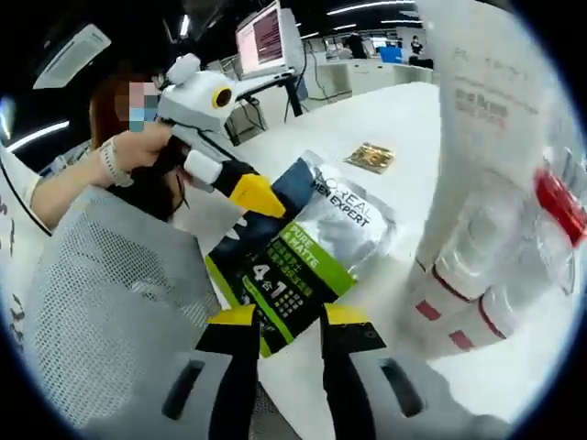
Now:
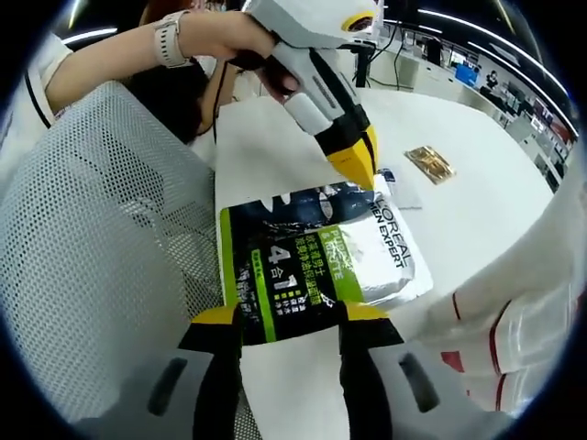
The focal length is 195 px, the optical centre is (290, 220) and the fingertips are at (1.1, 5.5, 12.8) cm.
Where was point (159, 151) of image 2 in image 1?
[146, 234]
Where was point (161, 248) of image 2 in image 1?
[178, 318]
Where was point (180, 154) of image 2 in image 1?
[164, 231]
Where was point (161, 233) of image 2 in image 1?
[174, 305]
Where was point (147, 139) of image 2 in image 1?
[132, 226]
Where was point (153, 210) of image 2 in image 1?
[158, 285]
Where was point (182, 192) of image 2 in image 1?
[178, 263]
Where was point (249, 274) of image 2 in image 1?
[249, 297]
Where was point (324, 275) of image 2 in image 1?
[302, 268]
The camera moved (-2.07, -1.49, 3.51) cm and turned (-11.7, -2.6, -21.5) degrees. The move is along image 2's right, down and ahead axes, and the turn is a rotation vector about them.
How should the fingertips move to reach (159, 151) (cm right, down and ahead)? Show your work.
Match in image 1: (146, 234)
Lens distortion: too large to triangulate
Depth by eye ≈ 14.8 cm
Right of the camera ≈ -12.7 cm
Down from the camera ≈ -6.7 cm
Offset = (right, down, depth) - fingertips = (-12.7, -6.7, 14.8) - (1.1, 5.5, 12.8) = (-13.8, -12.2, 2.0) cm
Would closing now pinch that exact spot? no
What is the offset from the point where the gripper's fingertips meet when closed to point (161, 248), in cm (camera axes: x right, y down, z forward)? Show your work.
Match in image 1: (178, 318)
Lens distortion: too large to triangulate
Depth by eye ≈ 13.3 cm
Right of the camera ≈ -10.6 cm
Down from the camera ≈ 2.3 cm
Offset = (right, down, depth) - fingertips = (-10.6, 2.3, 13.3) - (1.1, 5.5, 12.8) = (-11.7, -3.2, 0.5) cm
Would closing now pinch that exact spot? no
